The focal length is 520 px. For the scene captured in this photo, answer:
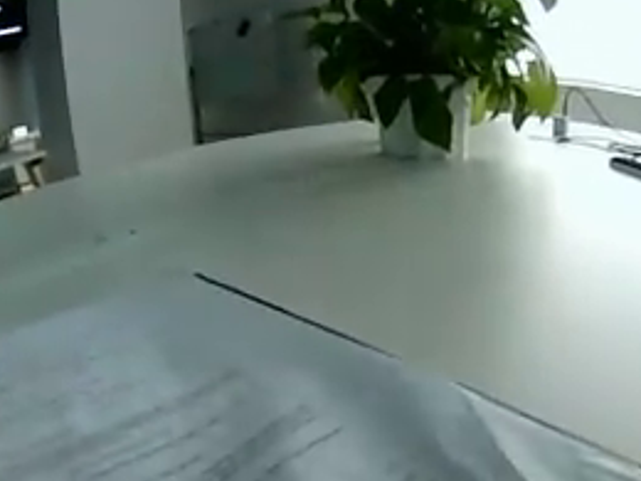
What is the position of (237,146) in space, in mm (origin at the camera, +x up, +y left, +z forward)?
(197, 167, 1053)

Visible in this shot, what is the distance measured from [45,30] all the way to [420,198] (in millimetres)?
2738

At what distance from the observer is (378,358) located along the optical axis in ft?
0.695

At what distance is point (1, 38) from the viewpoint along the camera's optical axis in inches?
214.11

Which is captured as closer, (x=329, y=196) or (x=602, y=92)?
(x=329, y=196)

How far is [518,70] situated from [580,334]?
58.9 centimetres

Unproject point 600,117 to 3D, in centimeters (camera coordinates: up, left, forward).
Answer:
(57.0, -113.4, 190.3)

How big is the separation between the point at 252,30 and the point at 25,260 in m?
2.987

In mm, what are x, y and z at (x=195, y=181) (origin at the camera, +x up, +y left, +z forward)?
(87, 173, 716)

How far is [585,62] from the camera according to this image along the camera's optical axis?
6.409ft

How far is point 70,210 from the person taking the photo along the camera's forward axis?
0.641m

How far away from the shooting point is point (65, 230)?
54.1 centimetres

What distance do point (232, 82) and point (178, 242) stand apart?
3.133m

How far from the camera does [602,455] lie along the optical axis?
14.5cm

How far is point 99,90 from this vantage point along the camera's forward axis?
2508 mm

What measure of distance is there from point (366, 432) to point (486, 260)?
0.218 m

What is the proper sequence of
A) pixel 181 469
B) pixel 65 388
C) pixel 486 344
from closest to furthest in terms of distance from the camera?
1. pixel 181 469
2. pixel 65 388
3. pixel 486 344

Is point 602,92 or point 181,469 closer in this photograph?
point 181,469

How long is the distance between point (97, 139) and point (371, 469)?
9.041 feet

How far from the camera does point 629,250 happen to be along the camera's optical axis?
1.219 ft

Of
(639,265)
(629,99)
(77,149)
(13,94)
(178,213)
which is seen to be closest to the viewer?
(639,265)

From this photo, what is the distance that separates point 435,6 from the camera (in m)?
0.660
